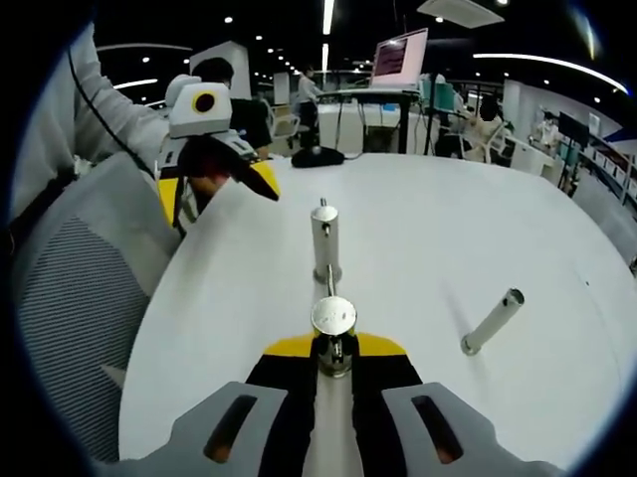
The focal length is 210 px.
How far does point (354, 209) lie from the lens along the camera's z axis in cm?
27.3

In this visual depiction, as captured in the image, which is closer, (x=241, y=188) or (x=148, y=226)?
(x=148, y=226)

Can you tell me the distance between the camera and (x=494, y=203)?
293mm

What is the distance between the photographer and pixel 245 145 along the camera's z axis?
0.683 feet

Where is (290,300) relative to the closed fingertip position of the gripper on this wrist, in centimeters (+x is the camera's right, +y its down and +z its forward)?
(-3.5, -1.5, 4.0)

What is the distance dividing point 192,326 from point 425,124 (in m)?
2.11

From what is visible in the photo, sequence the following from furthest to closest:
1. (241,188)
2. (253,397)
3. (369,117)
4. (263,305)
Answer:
(369,117), (241,188), (263,305), (253,397)

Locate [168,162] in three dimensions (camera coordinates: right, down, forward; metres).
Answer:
(-0.154, -0.078, 0.150)

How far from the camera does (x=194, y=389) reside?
0.328ft

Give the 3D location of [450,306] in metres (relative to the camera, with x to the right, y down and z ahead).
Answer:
(0.103, 0.054, 0.151)

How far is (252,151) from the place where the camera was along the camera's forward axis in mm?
205

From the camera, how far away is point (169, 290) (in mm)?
169

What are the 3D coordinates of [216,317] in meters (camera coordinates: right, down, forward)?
(-0.093, 0.062, 0.151)

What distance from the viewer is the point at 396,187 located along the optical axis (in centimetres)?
32.6

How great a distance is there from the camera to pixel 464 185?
0.35 m

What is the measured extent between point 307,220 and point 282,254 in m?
0.07

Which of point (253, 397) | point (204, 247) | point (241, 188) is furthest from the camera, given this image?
point (241, 188)

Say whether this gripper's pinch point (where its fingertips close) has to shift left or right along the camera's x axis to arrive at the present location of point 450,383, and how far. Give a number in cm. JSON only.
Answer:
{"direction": "right", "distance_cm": 7.9}

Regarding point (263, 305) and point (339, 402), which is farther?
point (263, 305)

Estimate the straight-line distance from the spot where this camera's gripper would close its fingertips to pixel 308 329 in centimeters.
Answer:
2.7

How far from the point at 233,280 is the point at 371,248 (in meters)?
0.14

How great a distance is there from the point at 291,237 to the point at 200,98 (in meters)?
0.19

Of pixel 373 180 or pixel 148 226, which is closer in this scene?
pixel 148 226

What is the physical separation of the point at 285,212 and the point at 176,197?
153 millimetres

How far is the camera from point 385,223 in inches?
9.68

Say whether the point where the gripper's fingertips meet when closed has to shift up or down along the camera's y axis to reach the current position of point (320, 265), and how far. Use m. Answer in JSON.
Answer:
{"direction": "up", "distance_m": 0.044}

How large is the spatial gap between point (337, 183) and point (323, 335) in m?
0.29
